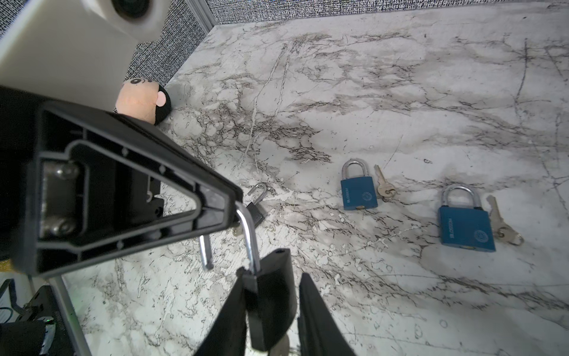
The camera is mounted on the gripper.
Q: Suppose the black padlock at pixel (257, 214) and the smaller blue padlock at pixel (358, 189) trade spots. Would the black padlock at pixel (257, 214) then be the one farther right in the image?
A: yes
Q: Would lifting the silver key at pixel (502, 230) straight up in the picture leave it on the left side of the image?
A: no
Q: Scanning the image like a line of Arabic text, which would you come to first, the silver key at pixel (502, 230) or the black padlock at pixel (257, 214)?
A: the silver key
